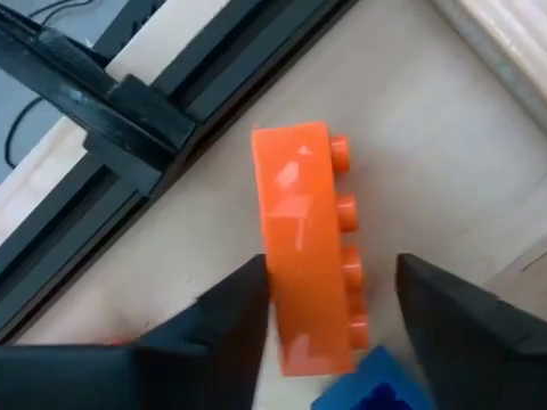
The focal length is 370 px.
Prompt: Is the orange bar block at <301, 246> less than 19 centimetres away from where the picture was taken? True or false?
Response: True.

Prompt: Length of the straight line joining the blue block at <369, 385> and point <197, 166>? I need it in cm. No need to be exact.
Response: 9 centimetres.

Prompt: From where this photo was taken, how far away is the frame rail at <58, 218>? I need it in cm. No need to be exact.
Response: 12 centimetres.

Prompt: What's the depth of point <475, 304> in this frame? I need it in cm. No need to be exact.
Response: 7 centimetres.

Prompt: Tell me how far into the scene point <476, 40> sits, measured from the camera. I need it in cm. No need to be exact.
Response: 11 centimetres.

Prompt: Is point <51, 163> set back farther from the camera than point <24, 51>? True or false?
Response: True.

